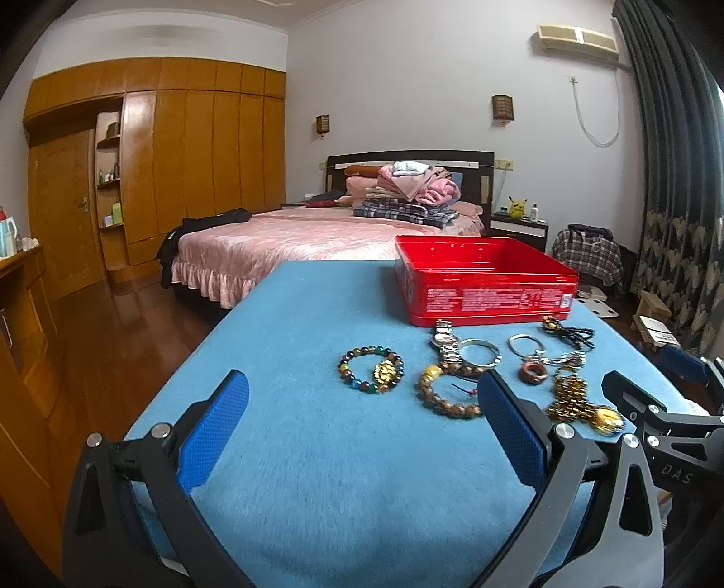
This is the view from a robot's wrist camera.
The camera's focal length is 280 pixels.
Could you work out the distance between the blue table seen at 294,452 and the point at 379,69? A rough figure will do. (Use 'N/A' if it's out of view.) Answer: 11 feet
Point to the red tin, then give the depth in feet. (Use 'N/A' if it's out of view.) Answer: 487,296, 1 foot
